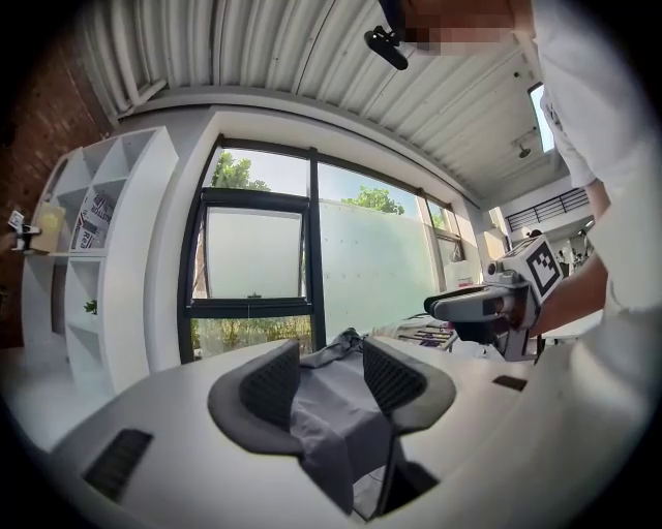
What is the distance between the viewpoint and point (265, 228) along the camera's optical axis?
1200 mm

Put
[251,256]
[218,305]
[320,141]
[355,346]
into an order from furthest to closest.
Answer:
[320,141]
[251,256]
[218,305]
[355,346]

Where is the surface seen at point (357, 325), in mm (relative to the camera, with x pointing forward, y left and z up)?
(1268, -231, -517)

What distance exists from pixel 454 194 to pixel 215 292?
3.413 meters

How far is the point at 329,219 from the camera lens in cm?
137.5

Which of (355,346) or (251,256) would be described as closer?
(355,346)

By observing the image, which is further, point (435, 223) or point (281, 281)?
point (435, 223)

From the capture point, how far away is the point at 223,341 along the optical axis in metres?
0.910

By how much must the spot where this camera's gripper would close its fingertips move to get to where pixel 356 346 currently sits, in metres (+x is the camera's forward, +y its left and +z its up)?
(0.532, -0.108, -0.308)

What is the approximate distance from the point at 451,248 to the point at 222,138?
3.272 metres

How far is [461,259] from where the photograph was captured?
2.190 metres

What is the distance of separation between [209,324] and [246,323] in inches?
10.60

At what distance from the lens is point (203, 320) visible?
2.896 feet

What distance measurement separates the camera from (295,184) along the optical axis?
1.309 meters

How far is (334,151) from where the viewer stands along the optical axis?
4.693ft

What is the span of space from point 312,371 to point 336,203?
4.488 feet

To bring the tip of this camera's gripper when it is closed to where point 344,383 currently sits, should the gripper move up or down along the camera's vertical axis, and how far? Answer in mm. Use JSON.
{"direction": "down", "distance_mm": 318}

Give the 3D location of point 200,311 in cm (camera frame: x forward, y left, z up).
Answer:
(80.3, 81.9, -29.4)

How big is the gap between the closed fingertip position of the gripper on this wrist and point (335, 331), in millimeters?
1177

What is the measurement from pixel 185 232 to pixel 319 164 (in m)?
1.352

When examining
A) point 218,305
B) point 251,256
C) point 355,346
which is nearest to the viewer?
point 355,346

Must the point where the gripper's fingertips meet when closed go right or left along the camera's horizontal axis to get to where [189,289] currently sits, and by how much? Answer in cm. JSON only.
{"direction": "left", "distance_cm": 90.2}

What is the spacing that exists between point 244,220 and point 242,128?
877 mm

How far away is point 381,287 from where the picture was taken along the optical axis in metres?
1.444

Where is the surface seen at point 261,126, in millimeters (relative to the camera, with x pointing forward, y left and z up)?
(1049, 606, 1225)

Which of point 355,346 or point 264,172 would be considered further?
point 264,172

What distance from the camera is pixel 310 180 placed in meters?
1.267
